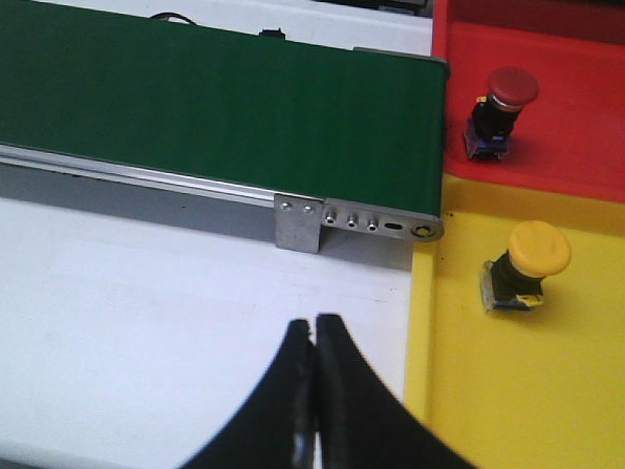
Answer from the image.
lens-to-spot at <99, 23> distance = 417 millimetres.
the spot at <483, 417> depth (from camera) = 340 millimetres.
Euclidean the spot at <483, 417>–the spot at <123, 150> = 297 millimetres.
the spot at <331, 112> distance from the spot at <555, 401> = 248 millimetres.
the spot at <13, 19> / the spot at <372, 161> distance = 316 millimetres.
